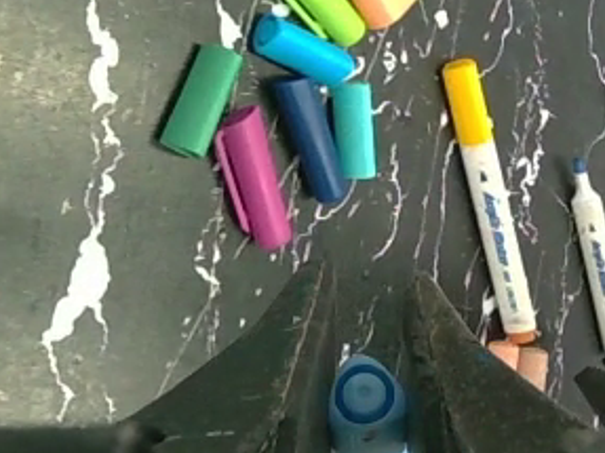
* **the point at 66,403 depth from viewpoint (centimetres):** 22.2
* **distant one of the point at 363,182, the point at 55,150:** point at 363,182
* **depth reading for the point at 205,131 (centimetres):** 22.1
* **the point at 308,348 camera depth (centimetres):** 10.3
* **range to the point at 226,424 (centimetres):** 8.0
